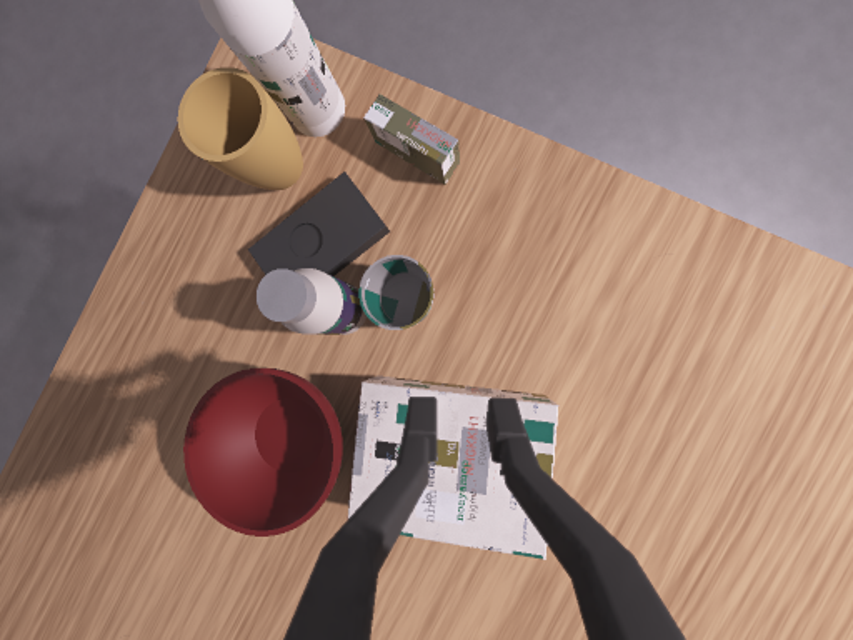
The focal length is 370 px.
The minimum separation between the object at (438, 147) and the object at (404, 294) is 7.1 cm.
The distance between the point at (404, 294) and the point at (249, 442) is 17.6 cm.
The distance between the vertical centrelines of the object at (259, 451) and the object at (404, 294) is 14.7 cm.
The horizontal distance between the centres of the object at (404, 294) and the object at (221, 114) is 16.2 cm.
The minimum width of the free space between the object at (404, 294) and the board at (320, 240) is 2.8 cm.
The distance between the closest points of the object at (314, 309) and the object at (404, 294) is 0.6 cm.
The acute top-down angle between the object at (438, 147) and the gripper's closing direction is 33°.
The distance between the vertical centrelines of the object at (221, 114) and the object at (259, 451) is 22.9 cm.
